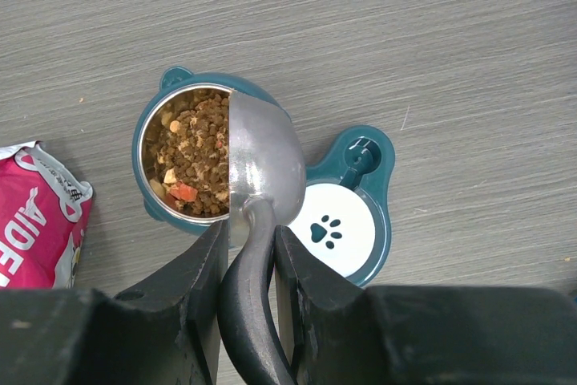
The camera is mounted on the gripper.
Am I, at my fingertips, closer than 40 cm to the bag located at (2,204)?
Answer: Yes.
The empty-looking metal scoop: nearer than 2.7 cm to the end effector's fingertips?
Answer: No.
